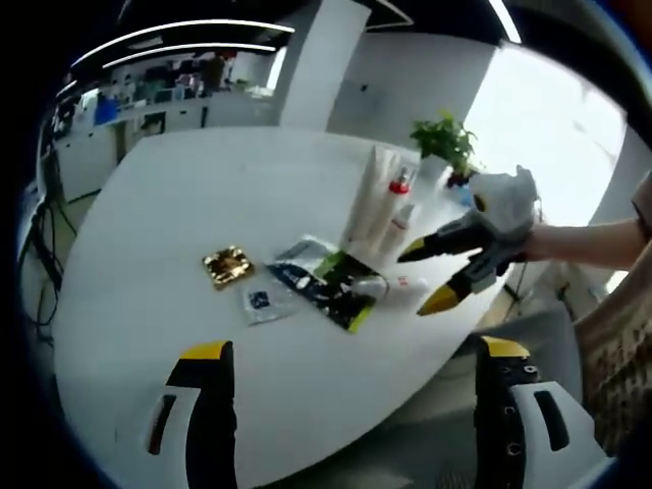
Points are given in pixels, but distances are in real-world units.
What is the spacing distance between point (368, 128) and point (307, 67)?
4.115ft

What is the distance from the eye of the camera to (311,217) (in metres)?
0.410

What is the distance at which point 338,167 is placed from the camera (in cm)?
67.9

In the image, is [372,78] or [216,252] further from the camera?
[372,78]

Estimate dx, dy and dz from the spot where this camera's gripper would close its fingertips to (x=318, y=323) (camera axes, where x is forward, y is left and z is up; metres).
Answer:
(0.123, 0.032, -0.037)

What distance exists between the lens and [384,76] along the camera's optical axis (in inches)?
88.34

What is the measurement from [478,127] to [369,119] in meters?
1.535

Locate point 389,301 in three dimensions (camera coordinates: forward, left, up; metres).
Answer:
(0.308, -0.062, -0.074)

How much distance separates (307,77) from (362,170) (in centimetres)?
225.1

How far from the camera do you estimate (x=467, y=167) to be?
91.5 cm

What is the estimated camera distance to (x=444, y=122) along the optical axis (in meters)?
0.846

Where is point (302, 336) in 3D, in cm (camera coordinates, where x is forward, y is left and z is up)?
(22.7, 5.1, -9.7)

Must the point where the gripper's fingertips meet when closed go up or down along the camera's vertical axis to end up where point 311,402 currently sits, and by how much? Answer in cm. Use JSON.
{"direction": "down", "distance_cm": 9.9}

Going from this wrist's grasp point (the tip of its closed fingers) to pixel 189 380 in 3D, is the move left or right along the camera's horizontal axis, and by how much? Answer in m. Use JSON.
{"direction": "left", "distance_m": 0.059}

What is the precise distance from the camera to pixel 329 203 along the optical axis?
47.5 centimetres

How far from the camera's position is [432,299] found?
0.223 meters

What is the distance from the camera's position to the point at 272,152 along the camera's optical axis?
63.7 cm

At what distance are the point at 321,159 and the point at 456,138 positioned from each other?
0.669 metres

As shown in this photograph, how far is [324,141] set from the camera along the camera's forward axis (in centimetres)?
94.0

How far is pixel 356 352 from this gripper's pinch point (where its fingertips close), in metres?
0.127

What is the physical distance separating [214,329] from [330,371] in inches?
5.34

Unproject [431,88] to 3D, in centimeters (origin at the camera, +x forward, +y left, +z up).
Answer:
(193.6, -102.6, 198.1)

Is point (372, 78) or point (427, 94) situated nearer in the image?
point (427, 94)

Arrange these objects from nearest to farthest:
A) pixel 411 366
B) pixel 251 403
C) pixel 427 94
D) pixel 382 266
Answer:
pixel 251 403 → pixel 411 366 → pixel 382 266 → pixel 427 94

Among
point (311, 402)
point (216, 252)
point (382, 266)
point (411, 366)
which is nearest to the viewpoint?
point (311, 402)

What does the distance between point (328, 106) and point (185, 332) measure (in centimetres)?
306.3

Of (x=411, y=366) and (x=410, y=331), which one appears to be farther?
(x=410, y=331)
